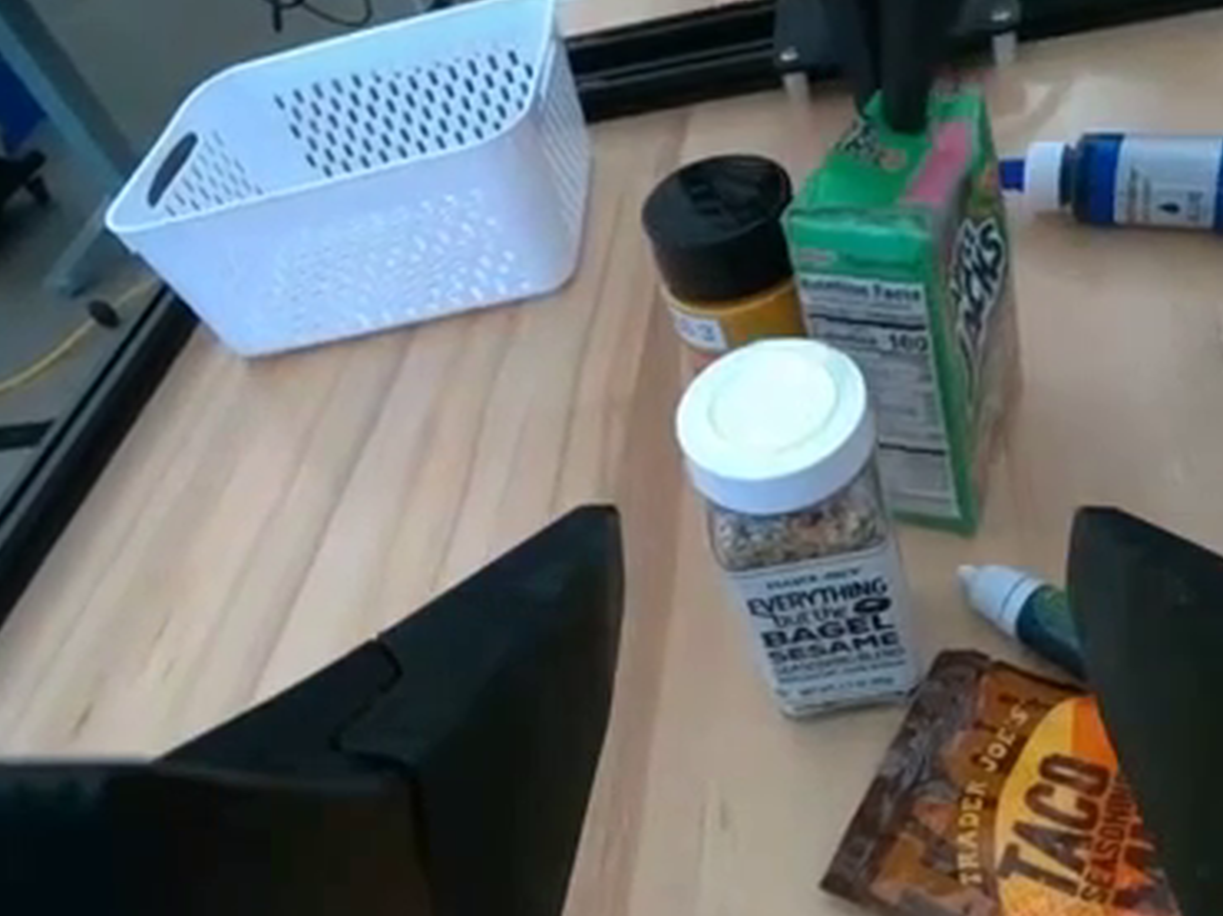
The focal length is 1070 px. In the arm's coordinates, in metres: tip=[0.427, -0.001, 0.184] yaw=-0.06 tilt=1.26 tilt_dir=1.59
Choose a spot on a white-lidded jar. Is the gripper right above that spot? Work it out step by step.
White-lidded jar: pixel (771, 418)
Going straight down, the gripper lands: below the image
Offset right in the image ≈ -0.025 m
Offset up in the image ≈ 0.110 m
Image right, in the arm's axes = (cos(yaw), sin(yaw)) = (cos(-0.06), sin(-0.06)) = (0.998, -0.060)
Image up, in the arm's axes = (-sin(yaw), cos(yaw)) = (0.060, 0.998)
Move = offset right × image right + offset up × image up = -0.025 × (0.998, -0.060) + 0.110 × (0.060, 0.998) = (-0.018, 0.111) m
Goal = tip + move = (0.427, -0.001) + (-0.018, 0.111) = (0.409, 0.110) m
Length of the move = √((-0.018)² + 0.111²) = 0.112 m
Lined up (within 0.02 m)? 0.112 ≥ 0.02, so no
